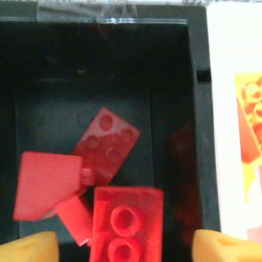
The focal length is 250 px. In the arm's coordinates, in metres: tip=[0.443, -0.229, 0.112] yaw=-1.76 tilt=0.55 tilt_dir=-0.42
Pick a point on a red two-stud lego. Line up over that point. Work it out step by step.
Red two-stud lego: at (126, 239)
Where the gripper would land: (117, 228)
Offset right in the image: about 0.004 m
Offset up in the image: about -0.005 m
Image right, in the arm's axes = (cos(yaw), sin(yaw)) = (cos(-1.76), sin(-1.76)) = (-0.188, -0.982)
Image up, in the arm's axes = (-sin(yaw), cos(yaw)) = (0.982, -0.188)
Move = offset right * image right + offset up * image up = 0.004 * (-0.188, -0.982) + (-0.005) * (0.982, -0.188) = (-0.006, -0.003) m
New position = tip + move = (0.443, -0.229) + (-0.006, -0.003) = (0.437, -0.232) m
Distance to move = sqrt((-0.006)^2 + (-0.003)^2) = 0.007 m
Lined up before the move (within 0.02 m)? 0.007 < 0.02, so yes
